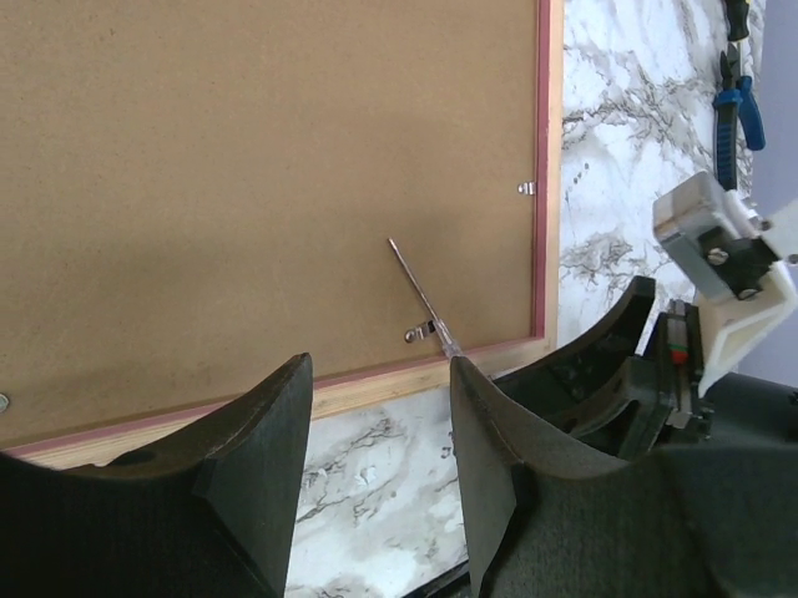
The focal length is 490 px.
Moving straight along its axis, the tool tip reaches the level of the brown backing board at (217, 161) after 9.1 cm.
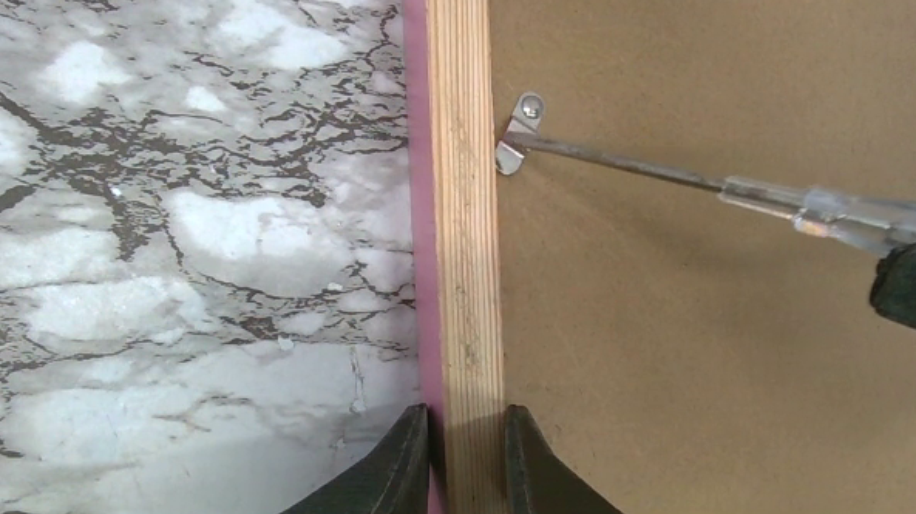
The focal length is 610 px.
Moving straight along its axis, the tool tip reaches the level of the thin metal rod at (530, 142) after 5.5 cm.
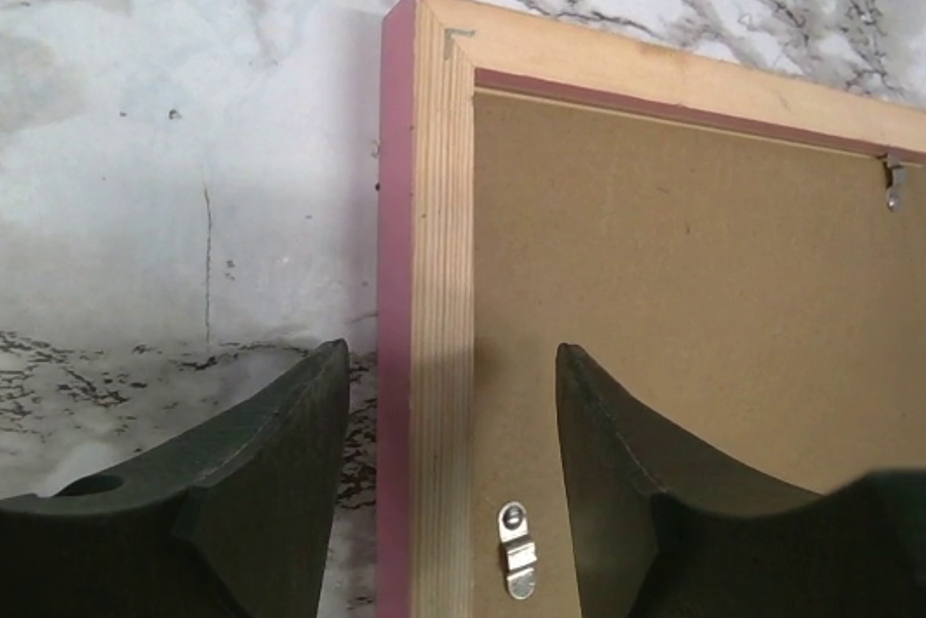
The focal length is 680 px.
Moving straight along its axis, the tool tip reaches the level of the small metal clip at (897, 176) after 10.3 cm.
